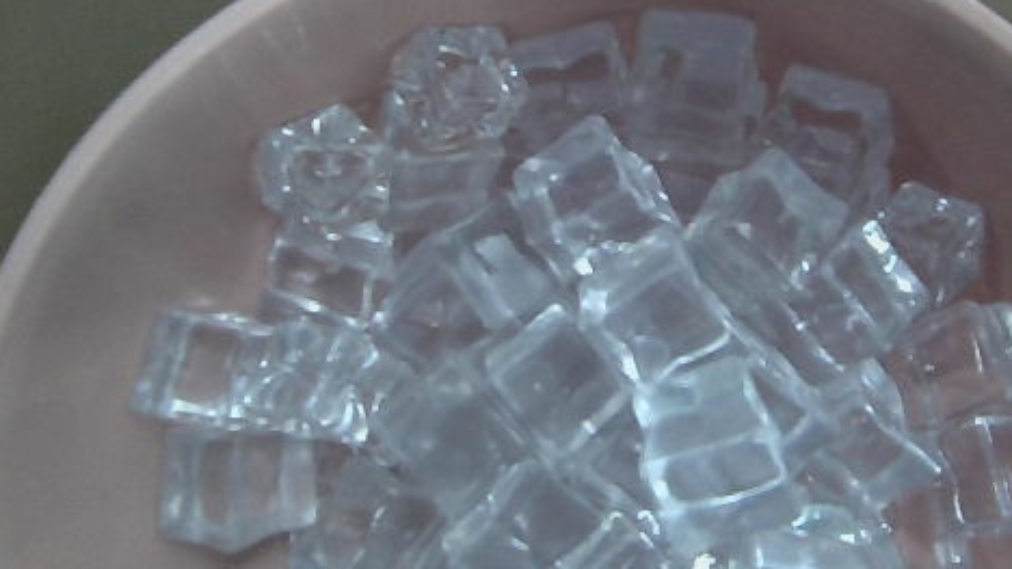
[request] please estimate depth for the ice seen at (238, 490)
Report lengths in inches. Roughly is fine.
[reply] approximately 8 in
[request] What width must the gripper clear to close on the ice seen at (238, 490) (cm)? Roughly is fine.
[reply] approximately 3 cm
